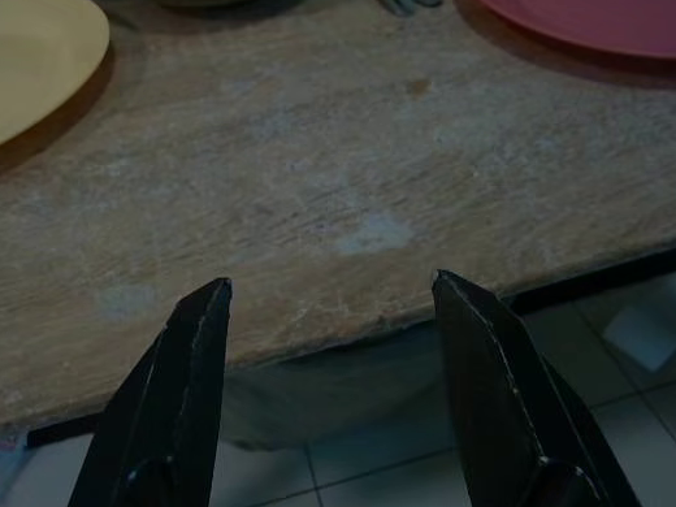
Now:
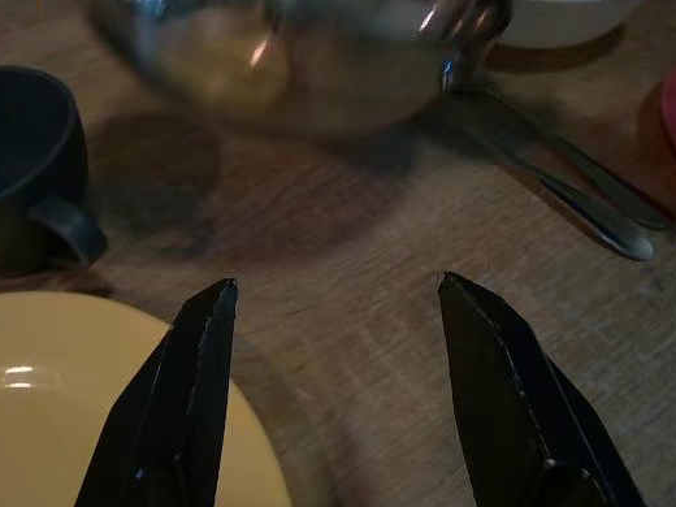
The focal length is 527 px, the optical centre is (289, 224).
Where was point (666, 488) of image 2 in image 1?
[315, 90]
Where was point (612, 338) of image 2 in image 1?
[347, 43]
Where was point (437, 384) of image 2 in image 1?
[234, 50]
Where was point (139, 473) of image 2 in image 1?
on the gripper
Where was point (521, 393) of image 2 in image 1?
on the gripper
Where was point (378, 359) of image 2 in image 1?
[213, 41]
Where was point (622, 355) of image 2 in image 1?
[345, 49]
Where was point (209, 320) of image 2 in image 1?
on the gripper
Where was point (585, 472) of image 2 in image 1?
on the gripper
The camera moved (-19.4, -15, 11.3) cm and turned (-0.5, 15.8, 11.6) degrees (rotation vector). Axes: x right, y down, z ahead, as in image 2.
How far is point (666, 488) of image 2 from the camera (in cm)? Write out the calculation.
Match in image 1: (315, 90)
Lens distortion: small
With the camera's turn undone = (315, 90) rotated by (0.5, -15.8, -11.6) degrees = (139, 93)
Disparity in x = 139 - 666 = -527 px
Pixels from centre = 139 - 289 = -150 px
Depth = (focal length · move right - pixels from centre · move ahead) / disparity = (527 · (-19.4) - (-150) · 11.3) / (-527) = (-10223.8 - (-1695)) / (-527) = -8528.8 / (-527) = 16.2 cm
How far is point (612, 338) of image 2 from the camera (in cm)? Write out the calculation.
Match in image 1: (347, 43)
Lens distortion: small
With the camera's turn undone = (347, 43) rotated by (0.5, -15.8, -11.6) degrees = (162, 41)
Disparity in x = 162 - 612 = -450 px
Pixels from centre = 162 - 289 = -127 px
Depth = (focal length · move right - pixels from centre · move ahead) / disparity = (527 · (-19.4) - (-127) · 11.3) / (-450) = (-10223.8 - (-1435.1)) / (-450) = -8788.7 / (-450) = 19.5 cm
